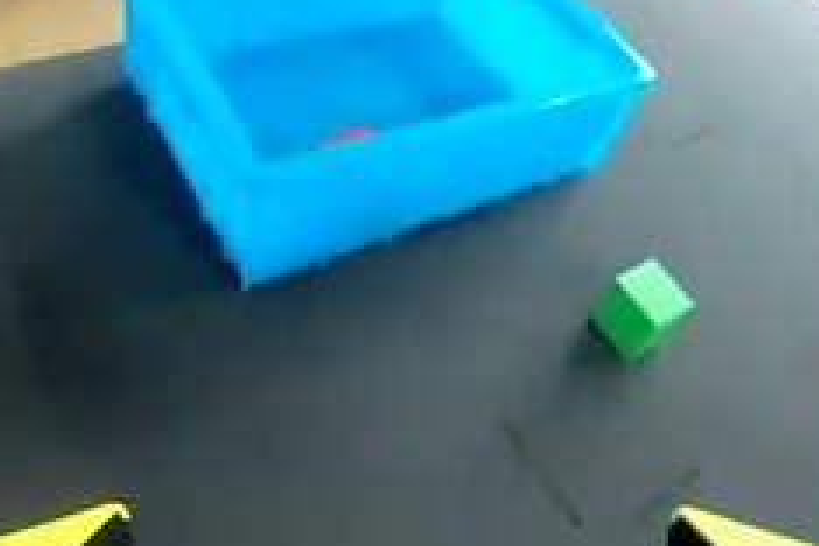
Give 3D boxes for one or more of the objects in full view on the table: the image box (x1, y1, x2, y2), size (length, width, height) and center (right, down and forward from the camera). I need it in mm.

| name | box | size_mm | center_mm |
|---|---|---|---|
| green cube | [592, 259, 696, 360] | [33, 32, 29] | [104, 20, 324] |

